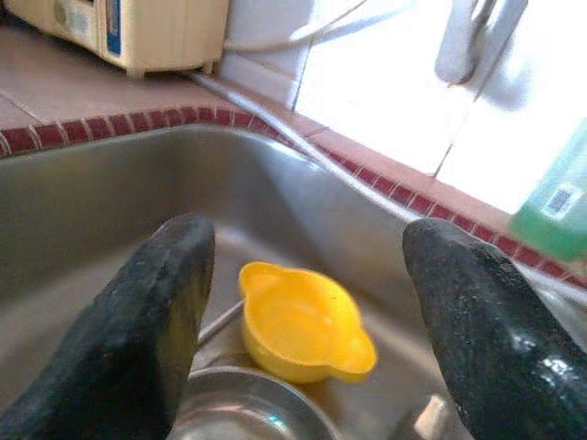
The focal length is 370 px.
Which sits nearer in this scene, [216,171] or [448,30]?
[448,30]

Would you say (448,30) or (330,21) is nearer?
(448,30)

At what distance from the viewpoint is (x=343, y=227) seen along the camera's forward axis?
0.372 m

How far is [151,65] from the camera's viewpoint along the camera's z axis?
1.242ft

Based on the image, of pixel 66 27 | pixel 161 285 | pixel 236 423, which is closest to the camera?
pixel 161 285

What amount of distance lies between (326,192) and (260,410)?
204mm

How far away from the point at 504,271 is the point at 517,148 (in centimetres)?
35.0

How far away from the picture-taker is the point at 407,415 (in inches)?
12.54

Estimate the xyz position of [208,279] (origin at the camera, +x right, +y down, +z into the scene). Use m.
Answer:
(-0.021, 0.016, 0.089)

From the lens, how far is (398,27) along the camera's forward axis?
14.82 inches

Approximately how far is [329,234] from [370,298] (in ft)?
0.261

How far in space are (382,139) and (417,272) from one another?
35.6 cm

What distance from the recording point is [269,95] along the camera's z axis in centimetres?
48.0

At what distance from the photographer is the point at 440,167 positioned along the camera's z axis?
1.313 feet

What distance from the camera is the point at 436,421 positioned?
0.297 m

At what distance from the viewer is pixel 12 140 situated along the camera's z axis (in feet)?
0.828

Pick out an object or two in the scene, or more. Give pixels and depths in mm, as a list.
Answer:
- cup (307, 321): 358 mm

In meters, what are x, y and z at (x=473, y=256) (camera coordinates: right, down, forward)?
(0.036, 0.009, 0.073)
